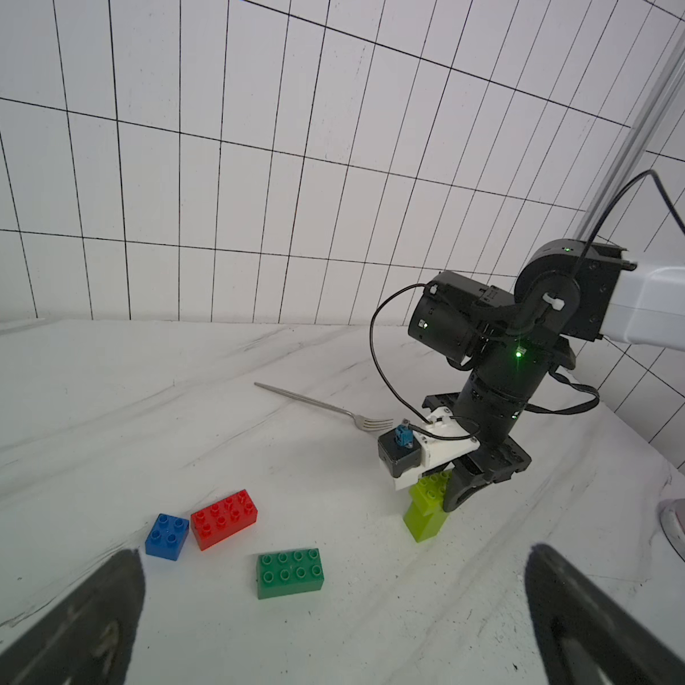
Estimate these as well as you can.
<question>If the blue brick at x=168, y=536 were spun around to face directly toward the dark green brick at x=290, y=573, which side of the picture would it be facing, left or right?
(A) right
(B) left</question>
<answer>(A) right</answer>
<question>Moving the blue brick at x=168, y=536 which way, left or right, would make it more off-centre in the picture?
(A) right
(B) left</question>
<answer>(B) left</answer>
